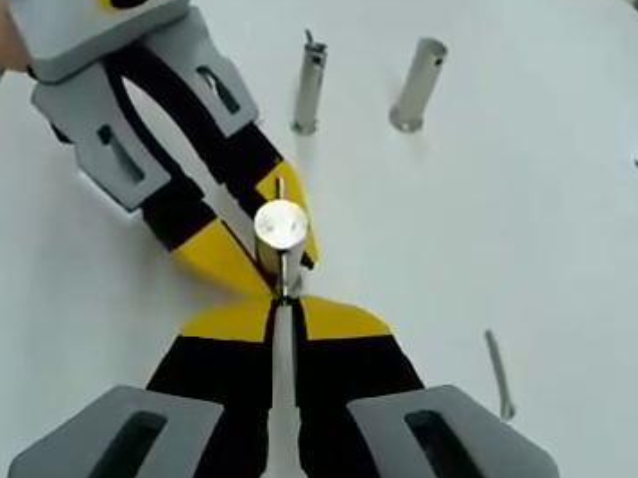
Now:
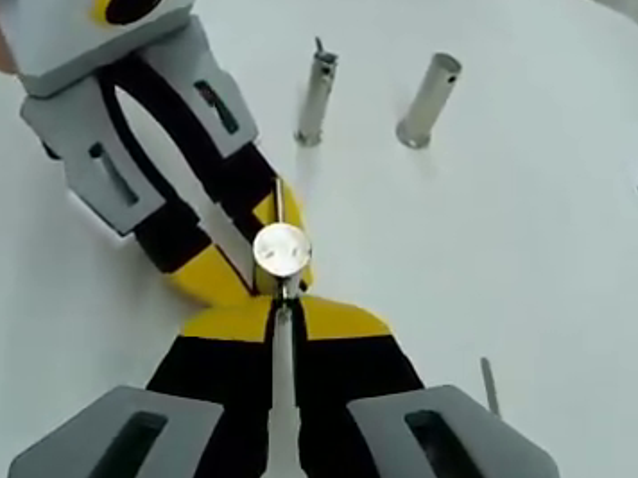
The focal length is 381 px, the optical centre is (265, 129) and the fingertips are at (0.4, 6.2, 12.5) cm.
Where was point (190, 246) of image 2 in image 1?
[196, 220]
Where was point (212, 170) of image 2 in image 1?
[215, 149]
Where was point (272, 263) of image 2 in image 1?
[272, 237]
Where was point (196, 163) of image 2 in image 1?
[199, 145]
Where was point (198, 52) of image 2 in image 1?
[198, 39]
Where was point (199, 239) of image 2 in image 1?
[205, 213]
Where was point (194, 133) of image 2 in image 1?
[197, 114]
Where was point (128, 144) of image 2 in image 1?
[134, 125]
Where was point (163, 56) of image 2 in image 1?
[165, 43]
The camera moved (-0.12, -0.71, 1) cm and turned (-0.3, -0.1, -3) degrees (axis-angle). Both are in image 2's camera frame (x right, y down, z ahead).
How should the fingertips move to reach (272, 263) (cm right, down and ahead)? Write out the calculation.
Same point in image 1: (272, 237)
Lens distortion: too large to triangulate
Estimated depth ~ 11.8 cm
Right of the camera ~ 0.2 cm
Down from the camera ~ 4.4 cm
Offset = (right, down, depth) - fingertips = (0.2, 4.4, 11.8) - (0.4, 6.2, 12.5) = (-0.2, -1.8, -0.7) cm
Between the fingers? no
